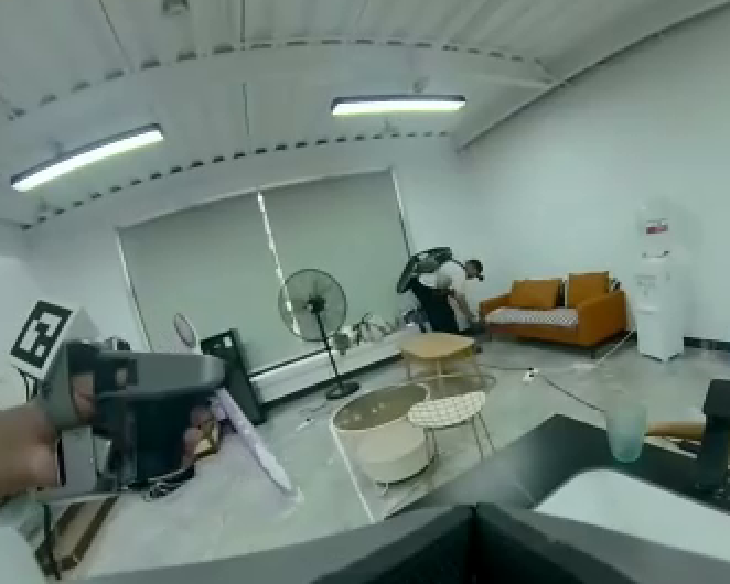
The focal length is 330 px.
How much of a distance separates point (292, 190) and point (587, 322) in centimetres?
364.5

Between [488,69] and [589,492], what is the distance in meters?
3.203

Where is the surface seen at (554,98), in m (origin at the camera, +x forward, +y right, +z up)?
(2.853, 1.763, 2.079)

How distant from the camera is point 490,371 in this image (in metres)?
2.954

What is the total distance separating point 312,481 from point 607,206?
3356 millimetres

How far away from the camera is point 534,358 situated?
2871 millimetres

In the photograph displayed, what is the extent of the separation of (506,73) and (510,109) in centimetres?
80.9

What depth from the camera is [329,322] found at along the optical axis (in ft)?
12.369

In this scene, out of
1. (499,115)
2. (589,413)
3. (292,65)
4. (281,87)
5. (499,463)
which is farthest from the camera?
(499,115)

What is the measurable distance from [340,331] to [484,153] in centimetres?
294.1

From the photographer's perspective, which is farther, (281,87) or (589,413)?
(281,87)

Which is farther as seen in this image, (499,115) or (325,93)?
(499,115)

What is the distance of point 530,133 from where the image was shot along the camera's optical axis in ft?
10.751

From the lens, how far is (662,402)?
55.86 inches

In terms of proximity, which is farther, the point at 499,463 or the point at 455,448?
the point at 455,448

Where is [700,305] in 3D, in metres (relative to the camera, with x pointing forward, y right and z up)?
(1.765, 2.589, 0.000)

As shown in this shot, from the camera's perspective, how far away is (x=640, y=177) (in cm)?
214.7

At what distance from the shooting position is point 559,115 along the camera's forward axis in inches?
112.36

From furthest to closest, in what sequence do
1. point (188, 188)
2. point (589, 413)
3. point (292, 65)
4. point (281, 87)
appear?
1. point (188, 188)
2. point (281, 87)
3. point (292, 65)
4. point (589, 413)

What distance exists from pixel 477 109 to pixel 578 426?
13.483 ft

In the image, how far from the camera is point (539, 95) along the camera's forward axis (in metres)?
2.930

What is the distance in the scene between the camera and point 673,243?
190.7cm

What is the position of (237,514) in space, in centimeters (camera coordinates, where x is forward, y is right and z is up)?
(190.9, -90.8, -136.1)
